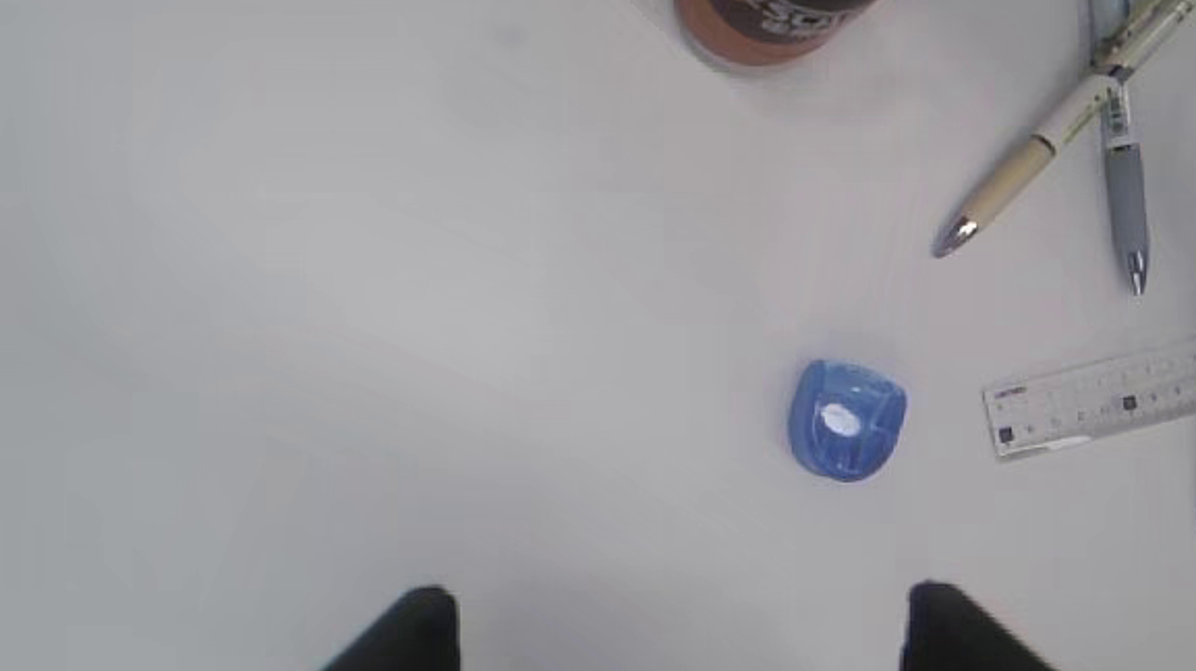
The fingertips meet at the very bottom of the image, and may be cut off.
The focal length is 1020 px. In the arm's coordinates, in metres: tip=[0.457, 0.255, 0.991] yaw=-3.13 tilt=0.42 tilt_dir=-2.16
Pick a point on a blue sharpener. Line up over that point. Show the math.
Blue sharpener: pixel (848, 423)
Where the gripper would land: (506, 467)
Gap right in the image ≈ 0.114 m
Gap up in the image ≈ 0.016 m
Image right, in the arm's axes = (cos(yaw), sin(yaw)) = (cos(-3.13), sin(-3.13)) = (-1.000, -0.012)
Image up, in the arm's axes = (-sin(yaw), cos(yaw)) = (0.012, -1.000)
Move = gap right * image right + gap up * image up = 0.114 * (-1.000, -0.012) + 0.016 * (0.012, -1.000) = (-0.114, -0.017) m
New position = tip + move = (0.457, 0.255) + (-0.114, -0.017) = (0.343, 0.238) m
Length of the move = sqrt((-0.114)^2 + (-0.017)^2) = 0.115 m
Already lined up (within 0.02 m)? 0.115 >= 0.02, so no
